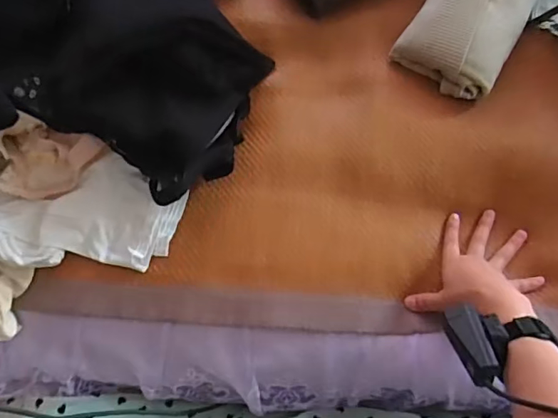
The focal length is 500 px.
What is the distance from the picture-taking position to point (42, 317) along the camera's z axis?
631mm

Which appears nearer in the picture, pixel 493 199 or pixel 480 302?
pixel 480 302

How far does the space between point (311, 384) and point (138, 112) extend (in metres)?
0.381

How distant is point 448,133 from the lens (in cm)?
63.5

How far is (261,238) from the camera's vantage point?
615 mm

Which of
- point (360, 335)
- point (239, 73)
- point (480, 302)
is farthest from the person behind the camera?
point (239, 73)

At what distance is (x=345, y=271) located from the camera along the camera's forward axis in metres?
0.597

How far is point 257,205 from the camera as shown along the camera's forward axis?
63.4cm

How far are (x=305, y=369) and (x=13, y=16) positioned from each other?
541 millimetres

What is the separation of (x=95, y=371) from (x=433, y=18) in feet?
2.051

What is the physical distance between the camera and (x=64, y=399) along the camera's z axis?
62.9cm

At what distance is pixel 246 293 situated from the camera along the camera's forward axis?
595mm

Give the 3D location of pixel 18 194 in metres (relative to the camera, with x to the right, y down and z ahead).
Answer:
(-0.305, -0.018, 0.614)

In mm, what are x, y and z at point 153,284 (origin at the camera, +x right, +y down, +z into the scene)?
(-148, 89, 612)

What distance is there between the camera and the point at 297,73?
0.698 m

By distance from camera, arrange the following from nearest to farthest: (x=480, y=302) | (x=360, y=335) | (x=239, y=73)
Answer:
1. (x=480, y=302)
2. (x=360, y=335)
3. (x=239, y=73)

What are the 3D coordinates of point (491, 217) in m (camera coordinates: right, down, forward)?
(0.274, 0.011, 0.629)

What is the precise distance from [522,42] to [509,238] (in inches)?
11.08

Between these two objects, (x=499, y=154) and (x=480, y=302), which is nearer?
(x=480, y=302)

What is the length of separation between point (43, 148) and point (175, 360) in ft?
0.981

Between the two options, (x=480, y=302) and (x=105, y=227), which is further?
(x=105, y=227)

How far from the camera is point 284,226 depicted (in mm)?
617

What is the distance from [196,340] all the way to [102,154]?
0.829 feet
